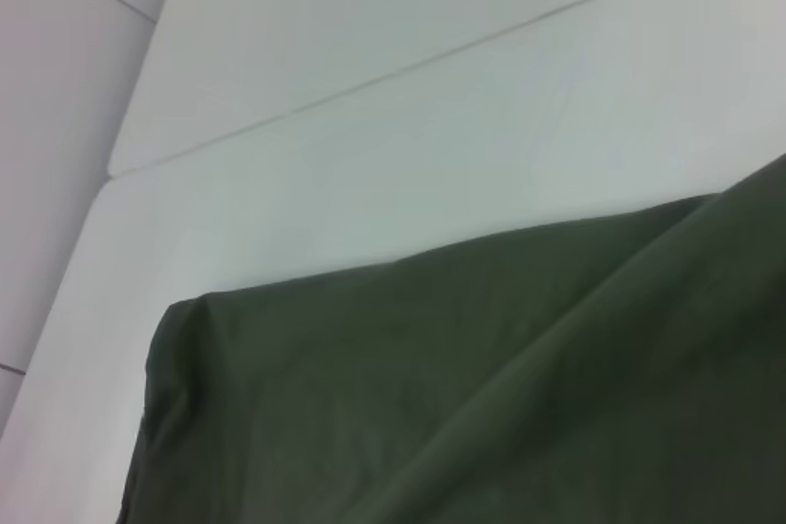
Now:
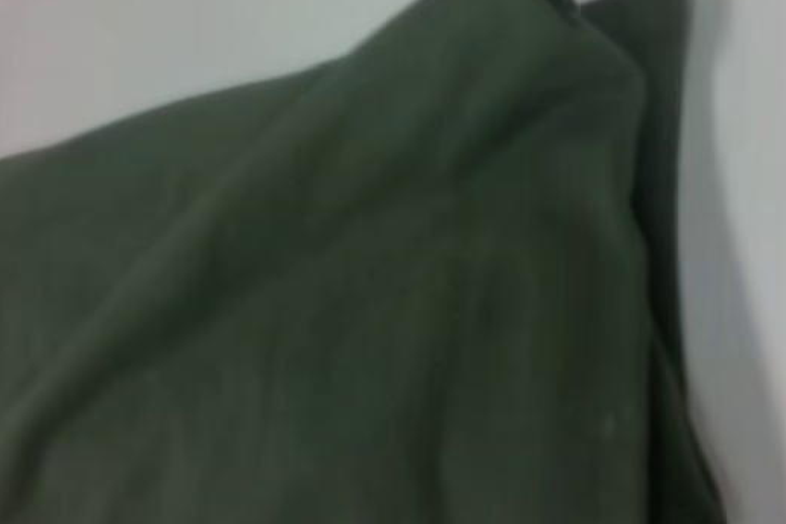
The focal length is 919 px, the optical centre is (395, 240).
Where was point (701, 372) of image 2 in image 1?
out of view
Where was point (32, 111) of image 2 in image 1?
[339, 225]
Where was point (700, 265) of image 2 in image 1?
out of view
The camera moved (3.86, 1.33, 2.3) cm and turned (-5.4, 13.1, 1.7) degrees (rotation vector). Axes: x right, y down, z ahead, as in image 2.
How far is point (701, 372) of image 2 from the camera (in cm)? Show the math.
Same point in image 1: out of view, so can't triangulate
Estimated depth: about 23.9 cm
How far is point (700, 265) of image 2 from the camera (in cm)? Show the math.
Same point in image 1: out of view, so can't triangulate
Estimated depth: about 24.9 cm
